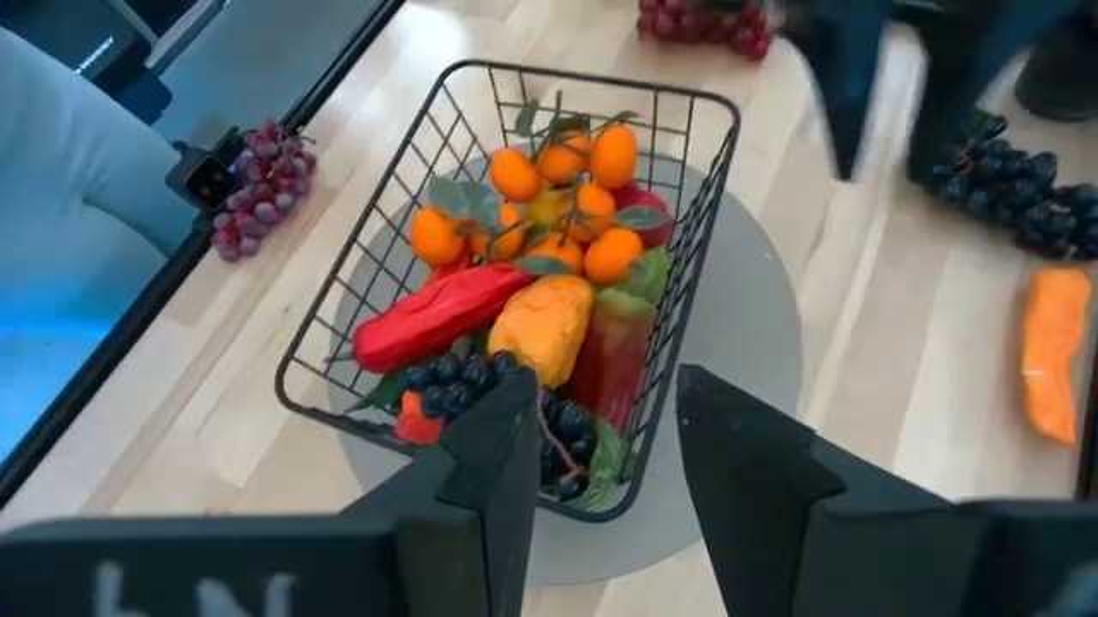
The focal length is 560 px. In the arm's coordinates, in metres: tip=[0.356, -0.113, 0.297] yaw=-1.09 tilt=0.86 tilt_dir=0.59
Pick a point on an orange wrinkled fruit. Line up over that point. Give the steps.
Orange wrinkled fruit: pixel (615, 249)
Where the gripper would land: (616, 520)
Gap right in the image ≈ 0.008 m
Gap up in the image ≈ 0.181 m
Image right, in the arm's axes = (cos(yaw), sin(yaw)) = (cos(-1.09), sin(-1.09)) = (0.462, -0.887)
Image up, in the arm's axes = (-sin(yaw), cos(yaw)) = (0.887, 0.462)
Move = gap right × image right + gap up × image up = 0.008 × (0.462, -0.887) + 0.181 × (0.887, 0.462) = (0.164, 0.077) m
Target = tip + move = (0.356, -0.113) + (0.164, 0.077) = (0.520, -0.036) m
Length of the move = √(0.164² + 0.077²) = 0.181 m
Lined up to begin with (within 0.02 m)? 0.181 ≥ 0.02, so no
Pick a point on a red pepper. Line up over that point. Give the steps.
Red pepper: pixel (455, 305)
Where the gripper would land: (616, 520)
Gap right in the image ≈ -0.102 m
Gap up in the image ≈ 0.142 m
Image right, in the arm's axes = (cos(yaw), sin(yaw)) = (cos(-1.09), sin(-1.09)) = (0.462, -0.887)
Image up, in the arm's axes = (-sin(yaw), cos(yaw)) = (0.887, 0.462)
Move = gap right × image right + gap up × image up = -0.102 × (0.462, -0.887) + 0.142 × (0.887, 0.462) = (0.079, 0.156) m
Target = tip + move = (0.356, -0.113) + (0.079, 0.156) = (0.435, 0.043) m
Length of the move = √(0.079² + 0.156²) = 0.175 m
Lined up to begin with (within 0.02 m)? 0.175 ≥ 0.02, so no
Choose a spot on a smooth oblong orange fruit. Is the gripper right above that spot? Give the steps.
Smooth oblong orange fruit: pixel (517, 179)
Where the gripper would land: (616, 520)
Gap right in the image ≈ -0.062 m
Gap up in the image ≈ 0.246 m
Image right, in the arm's axes = (cos(yaw), sin(yaw)) = (cos(-1.09), sin(-1.09)) = (0.462, -0.887)
Image up, in the arm's axes = (-sin(yaw), cos(yaw)) = (0.887, 0.462)
Move = gap right × image right + gap up × image up = -0.062 × (0.462, -0.887) + 0.246 × (0.887, 0.462) = (0.190, 0.169) m
Target = tip + move = (0.356, -0.113) + (0.190, 0.169) = (0.546, 0.056) m
Length of the move = √(0.190² + 0.169²) = 0.254 m
Lined up (within 0.02 m)? 0.254 ≥ 0.02, so no
